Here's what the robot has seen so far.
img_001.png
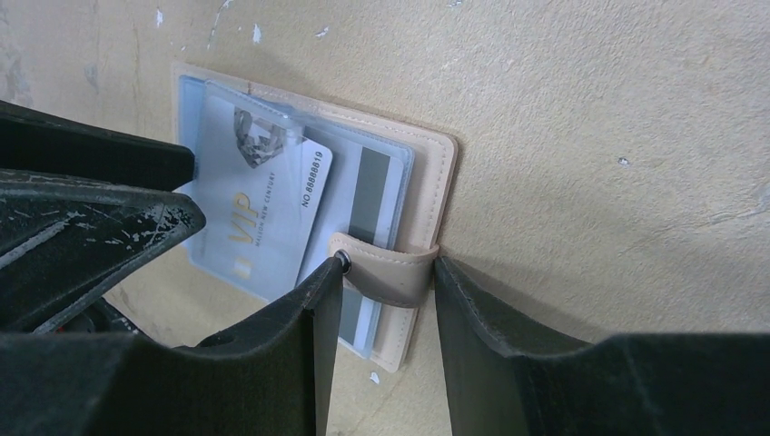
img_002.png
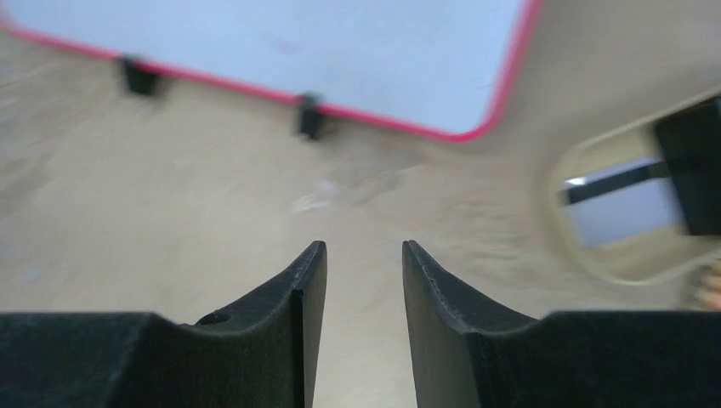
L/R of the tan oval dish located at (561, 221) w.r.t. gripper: right
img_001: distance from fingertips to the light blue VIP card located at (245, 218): 2.9 in
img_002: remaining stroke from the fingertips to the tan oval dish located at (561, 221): 3.5 in
